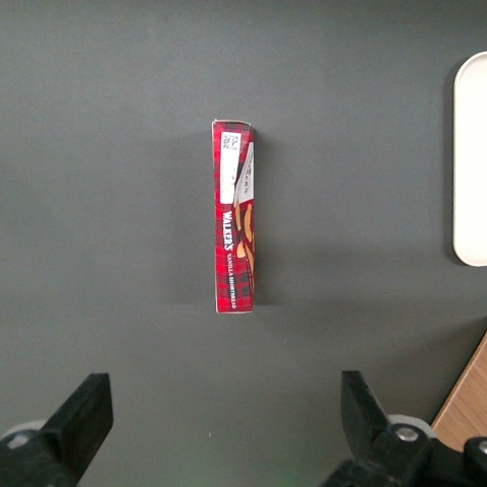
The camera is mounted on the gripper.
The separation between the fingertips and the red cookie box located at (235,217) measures 28 cm.
